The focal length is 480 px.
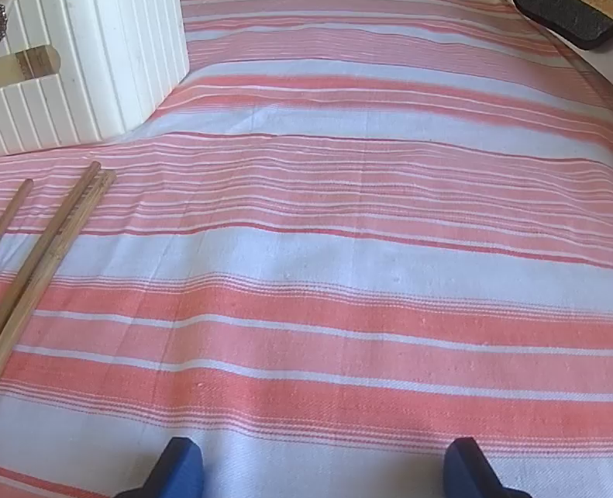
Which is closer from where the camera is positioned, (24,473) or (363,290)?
(24,473)

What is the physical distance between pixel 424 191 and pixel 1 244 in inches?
7.69

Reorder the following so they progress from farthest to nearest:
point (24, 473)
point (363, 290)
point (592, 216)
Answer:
point (592, 216)
point (363, 290)
point (24, 473)

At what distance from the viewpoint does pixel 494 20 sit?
466 millimetres

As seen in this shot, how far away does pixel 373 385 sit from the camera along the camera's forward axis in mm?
130

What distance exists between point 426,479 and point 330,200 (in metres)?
0.120

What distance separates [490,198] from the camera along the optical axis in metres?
0.196

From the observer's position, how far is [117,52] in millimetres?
233

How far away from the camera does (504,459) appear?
110 mm

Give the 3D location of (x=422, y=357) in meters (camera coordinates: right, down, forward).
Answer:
(0.035, 0.032, 0.137)

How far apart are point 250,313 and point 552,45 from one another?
0.432m

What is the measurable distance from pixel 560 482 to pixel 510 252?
9.1cm

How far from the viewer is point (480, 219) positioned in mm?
186

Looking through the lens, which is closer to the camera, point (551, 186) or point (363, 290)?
point (363, 290)

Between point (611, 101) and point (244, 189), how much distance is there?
0.296 m

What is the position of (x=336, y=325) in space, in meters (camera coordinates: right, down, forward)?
(0.009, 0.024, 0.147)

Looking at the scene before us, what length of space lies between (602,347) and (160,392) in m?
0.143

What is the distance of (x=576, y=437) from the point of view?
0.112 metres

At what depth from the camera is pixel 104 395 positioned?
0.132 m

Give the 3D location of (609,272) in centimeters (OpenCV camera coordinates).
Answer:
(12.0, 0.5, 16.2)

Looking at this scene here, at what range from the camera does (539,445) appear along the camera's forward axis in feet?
0.367

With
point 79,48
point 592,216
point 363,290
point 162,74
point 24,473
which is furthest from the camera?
point 162,74
